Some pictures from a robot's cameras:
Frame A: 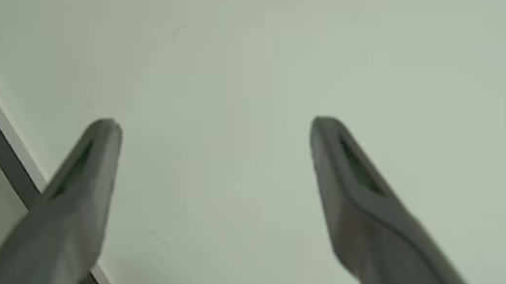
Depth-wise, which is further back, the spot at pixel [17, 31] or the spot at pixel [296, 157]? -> spot at pixel [296, 157]
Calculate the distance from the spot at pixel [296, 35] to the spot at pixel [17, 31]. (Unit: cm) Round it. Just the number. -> 40
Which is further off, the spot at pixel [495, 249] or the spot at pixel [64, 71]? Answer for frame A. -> spot at pixel [495, 249]
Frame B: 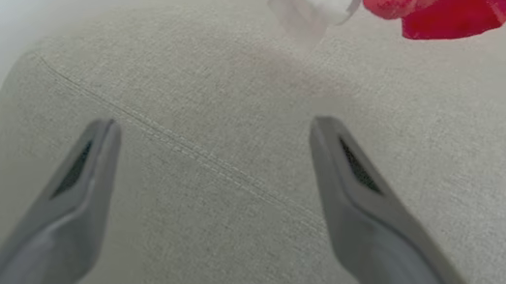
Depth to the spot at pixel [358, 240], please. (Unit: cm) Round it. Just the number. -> 8
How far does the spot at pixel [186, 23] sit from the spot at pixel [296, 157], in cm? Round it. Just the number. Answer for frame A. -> 27
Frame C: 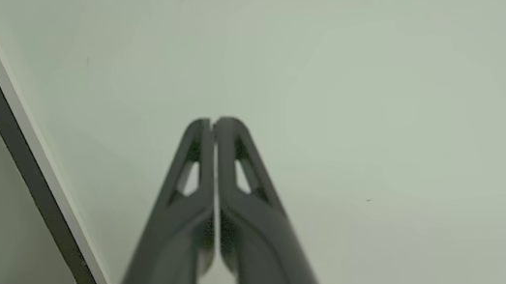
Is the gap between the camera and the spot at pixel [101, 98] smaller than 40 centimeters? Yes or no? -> no
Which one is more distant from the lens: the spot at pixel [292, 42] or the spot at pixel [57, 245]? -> spot at pixel [57, 245]
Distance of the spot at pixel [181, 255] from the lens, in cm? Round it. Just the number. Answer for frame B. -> 36
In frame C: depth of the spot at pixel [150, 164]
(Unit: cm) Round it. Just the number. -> 79
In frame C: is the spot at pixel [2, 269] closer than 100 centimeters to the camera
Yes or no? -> yes
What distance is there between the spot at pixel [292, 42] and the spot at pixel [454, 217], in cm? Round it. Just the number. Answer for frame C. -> 42
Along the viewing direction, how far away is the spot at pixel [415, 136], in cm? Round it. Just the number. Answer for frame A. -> 74
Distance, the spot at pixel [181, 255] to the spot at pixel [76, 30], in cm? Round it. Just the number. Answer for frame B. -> 23
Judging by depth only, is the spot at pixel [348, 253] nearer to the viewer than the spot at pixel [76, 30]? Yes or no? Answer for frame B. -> yes
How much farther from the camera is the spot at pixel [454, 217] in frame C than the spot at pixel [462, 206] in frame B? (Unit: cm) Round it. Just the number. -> 48
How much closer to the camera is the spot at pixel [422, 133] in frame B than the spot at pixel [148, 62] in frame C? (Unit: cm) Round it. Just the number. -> 28
